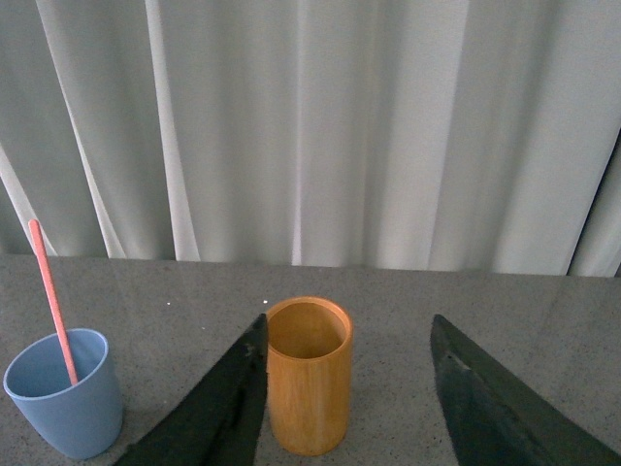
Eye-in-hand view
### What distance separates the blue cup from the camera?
32.8 cm

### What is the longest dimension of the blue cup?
12.0 cm

